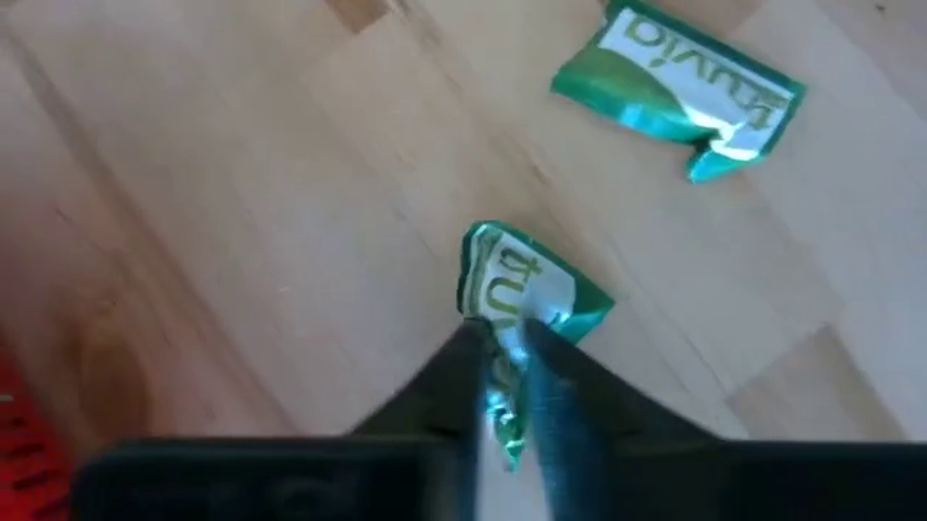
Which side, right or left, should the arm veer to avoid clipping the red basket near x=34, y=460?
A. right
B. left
A. right
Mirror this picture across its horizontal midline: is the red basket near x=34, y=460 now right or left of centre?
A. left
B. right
A. left
